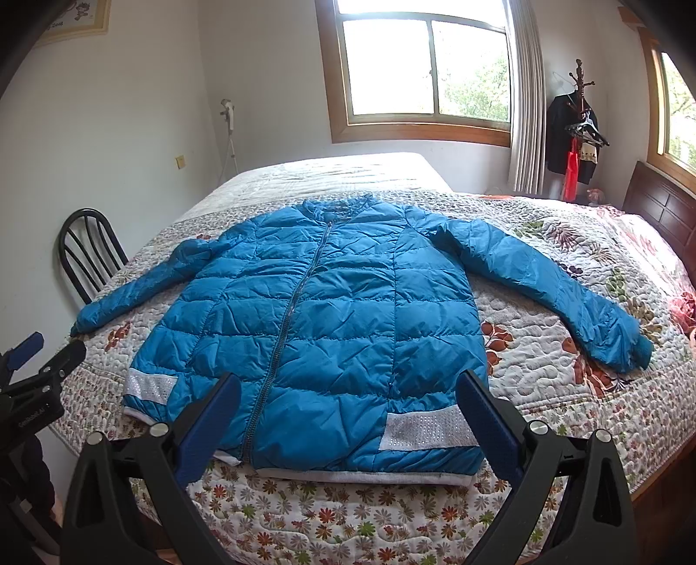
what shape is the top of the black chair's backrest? rounded arch
For the log: distance between the jacket at (331,313) and the surface at (382,457) in cm? The distance is about 17.3 cm.
Going by depth from the camera, is the surface at (382,457) the nearer one relative to the jacket at (331,313)? Write 1 for yes and 0 for no. 1
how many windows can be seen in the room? two
Estimate the distance between the camera and the surface at (199,431). Measure in cm. About 7.4 cm from the camera.
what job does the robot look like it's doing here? folding a jacket
